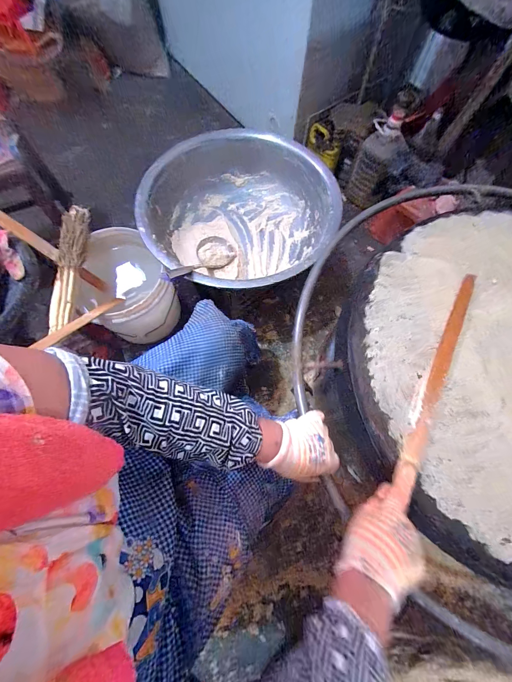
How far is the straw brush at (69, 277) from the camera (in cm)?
65.2
